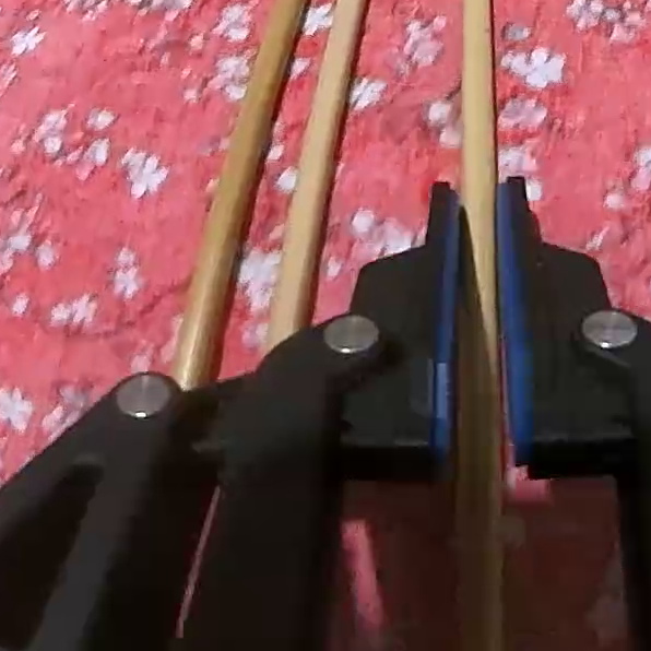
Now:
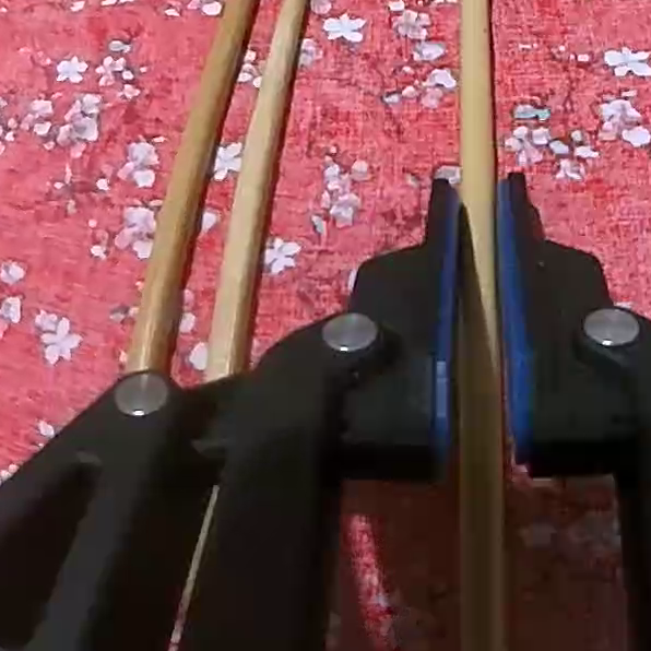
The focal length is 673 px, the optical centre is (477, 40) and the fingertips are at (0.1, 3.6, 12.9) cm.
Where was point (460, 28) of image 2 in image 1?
out of view
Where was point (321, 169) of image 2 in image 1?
[404, 24]
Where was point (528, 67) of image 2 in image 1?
out of view
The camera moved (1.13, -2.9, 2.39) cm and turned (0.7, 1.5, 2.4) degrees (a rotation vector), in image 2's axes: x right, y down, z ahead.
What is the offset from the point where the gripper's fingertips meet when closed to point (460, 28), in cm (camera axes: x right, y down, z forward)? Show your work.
Same point in image 1: out of view, so can't triangulate
Depth by eye ≈ 16.4 cm
Right of the camera = (x - centre x) · depth / focal length = (460 - 477) · 16.4 / 673 = -0.4 cm
Down from the camera = (y - centre y) · depth / focal length = (28 - 40) · 16.4 / 673 = -0.3 cm
Offset = (right, down, depth) - fingertips = (-0.4, -0.3, 16.4) - (0.1, 3.6, 12.9) = (-0.5, -3.9, 3.5) cm
Would the fingertips close on that exact spot? no
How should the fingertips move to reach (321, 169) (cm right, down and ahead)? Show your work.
Same point in image 1: (404, 24)
Lens distortion: small
Corrected for the turn = (404, 24) rotated by (-0.7, -1.5, -2.4) degrees = (386, 36)
Parallax in y = 36 - 169 = -133 px
Pixels from centre = 36 - 40 = -4 px
Depth = (focal length · move down - pixels from centre · move ahead) / parallax = (673 · (-2.9) - (-4) · 2.39) / (-133) = (-1951.7 - (-9.56)) / (-133) = -1942.14 / (-133) = 14.6 cm
Right of the camera ≈ -3.5 cm
Down from the camera ≈ 2.9 cm
Offset = (right, down, depth) - fingertips = (-3.5, 2.9, 14.6) - (0.1, 3.6, 12.9) = (-3.6, -0.7, 1.7) cm
Would the fingertips close on that exact spot? no
